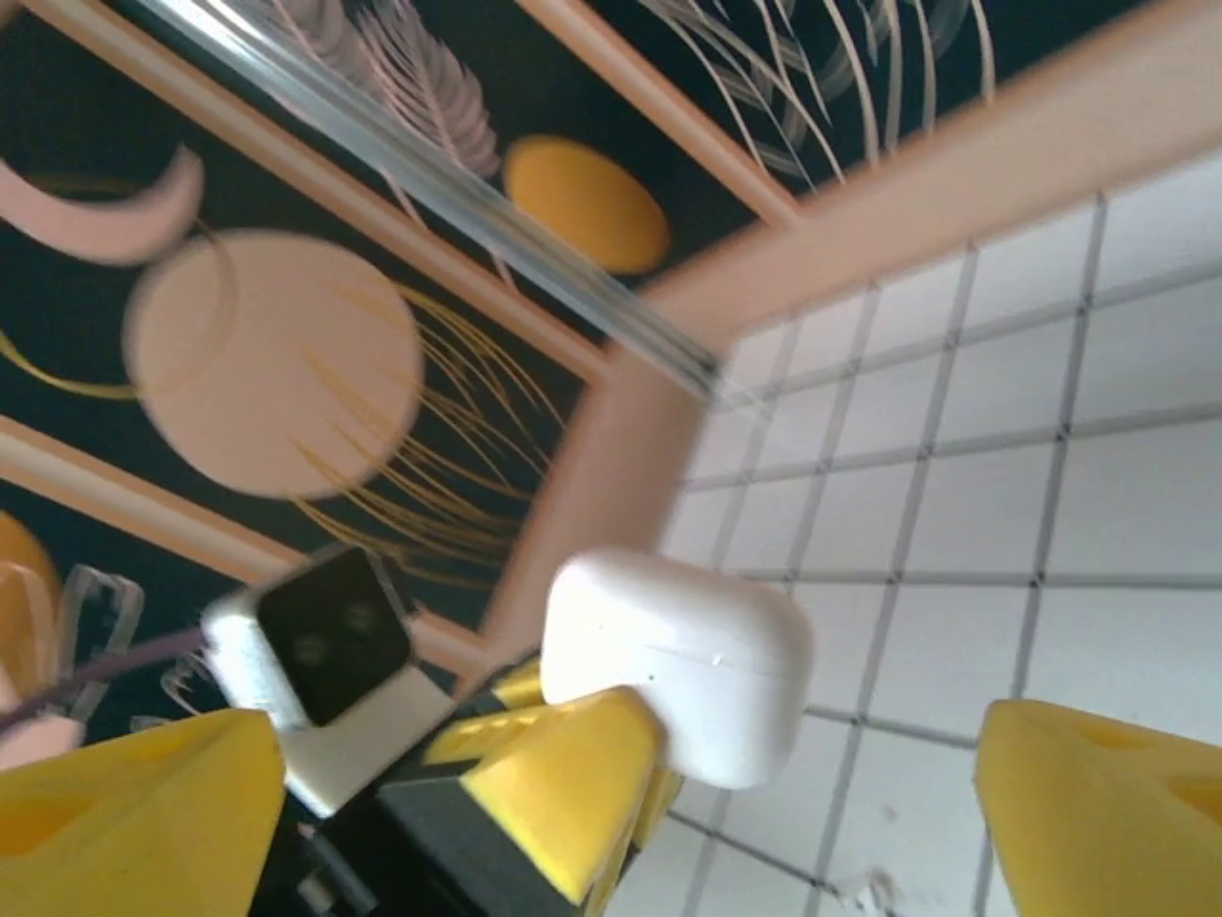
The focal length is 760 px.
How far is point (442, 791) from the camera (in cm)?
16.1
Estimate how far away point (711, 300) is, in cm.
83.8
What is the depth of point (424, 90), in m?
0.711
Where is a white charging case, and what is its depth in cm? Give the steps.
Pixel: (715, 648)
Edge pixels: (545, 634), (804, 702)
Span in pixels = sqrt((804 - 545)^2 + (702 - 634)^2) = 268 px
True span: about 5.6 cm
Distance = focal length * true span / span in pixels = 760 * 5.6 / 268 = 15.9 cm
